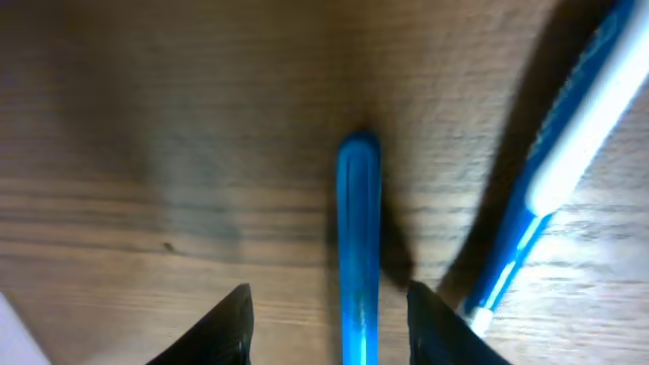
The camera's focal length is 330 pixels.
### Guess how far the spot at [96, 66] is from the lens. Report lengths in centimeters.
About 8.6 centimeters.

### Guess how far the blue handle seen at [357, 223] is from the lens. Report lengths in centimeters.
Maybe 8.6 centimeters.

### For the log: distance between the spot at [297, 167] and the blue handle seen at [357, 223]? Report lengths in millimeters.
Roughly 22 millimeters.

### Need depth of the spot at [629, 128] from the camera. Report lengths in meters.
The camera is 0.071 meters from the spot at [629, 128].

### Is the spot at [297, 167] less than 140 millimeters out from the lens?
yes

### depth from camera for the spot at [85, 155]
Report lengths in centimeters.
10.0 centimeters or so.

